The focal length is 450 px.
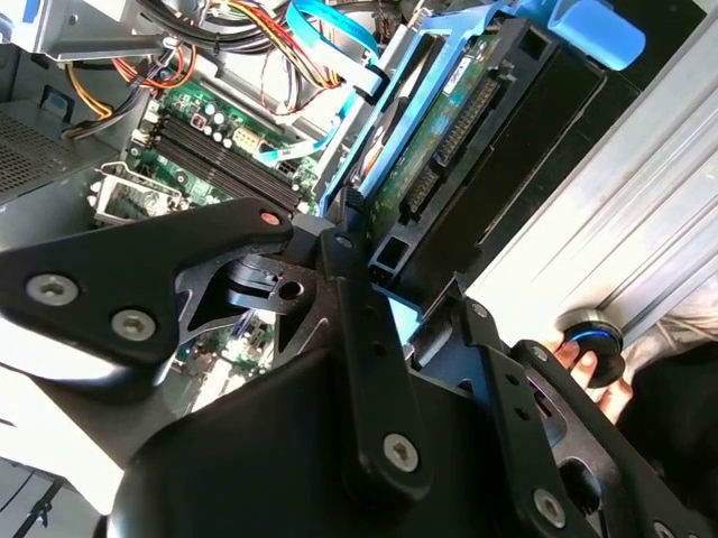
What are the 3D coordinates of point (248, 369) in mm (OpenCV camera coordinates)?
(-120, 113, 487)

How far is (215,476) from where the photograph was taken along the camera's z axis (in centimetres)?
5.7

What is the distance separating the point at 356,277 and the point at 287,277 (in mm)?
19

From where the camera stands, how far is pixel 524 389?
0.306 feet

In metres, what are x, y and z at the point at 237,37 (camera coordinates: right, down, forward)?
(-0.083, -0.158, 0.304)

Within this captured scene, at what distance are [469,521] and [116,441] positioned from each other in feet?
0.177

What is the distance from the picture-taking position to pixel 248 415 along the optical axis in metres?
0.067

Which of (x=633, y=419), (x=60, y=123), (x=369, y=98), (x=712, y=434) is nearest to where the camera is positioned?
(x=369, y=98)

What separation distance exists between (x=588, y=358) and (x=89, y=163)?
1.515 ft

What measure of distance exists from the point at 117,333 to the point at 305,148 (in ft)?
0.880

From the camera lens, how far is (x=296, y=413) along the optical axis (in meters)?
0.071

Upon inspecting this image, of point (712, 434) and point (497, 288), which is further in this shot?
point (712, 434)

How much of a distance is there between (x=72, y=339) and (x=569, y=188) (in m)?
0.407

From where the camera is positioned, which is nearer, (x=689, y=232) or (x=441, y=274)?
(x=441, y=274)

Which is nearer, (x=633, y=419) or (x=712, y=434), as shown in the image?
(x=712, y=434)

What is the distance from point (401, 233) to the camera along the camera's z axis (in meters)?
0.135

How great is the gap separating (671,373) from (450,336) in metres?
0.714

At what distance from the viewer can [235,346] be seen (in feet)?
1.553

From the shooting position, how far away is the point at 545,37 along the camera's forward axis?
11.0 cm

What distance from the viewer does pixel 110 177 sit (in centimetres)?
36.8

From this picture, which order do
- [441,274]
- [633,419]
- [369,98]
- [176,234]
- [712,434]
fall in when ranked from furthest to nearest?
[633,419], [712,434], [369,98], [441,274], [176,234]

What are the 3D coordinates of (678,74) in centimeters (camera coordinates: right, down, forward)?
(25.0, -15.0, 34.3)

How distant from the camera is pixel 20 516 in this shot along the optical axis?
1.152 m
